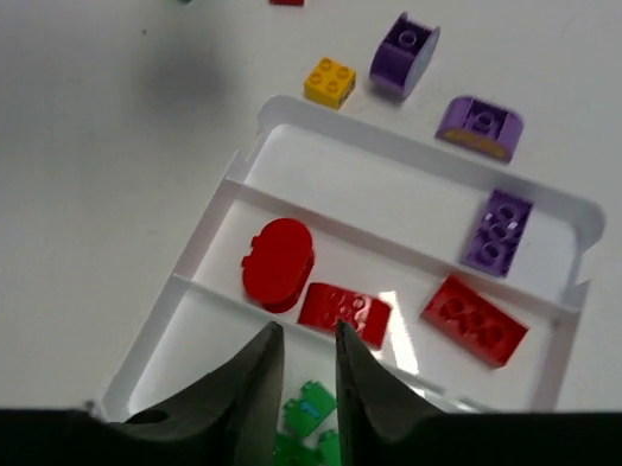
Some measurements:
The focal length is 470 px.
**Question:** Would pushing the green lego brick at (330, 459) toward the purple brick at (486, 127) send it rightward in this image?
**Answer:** Yes.

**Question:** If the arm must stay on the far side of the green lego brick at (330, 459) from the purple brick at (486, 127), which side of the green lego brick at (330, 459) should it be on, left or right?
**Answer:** Left.

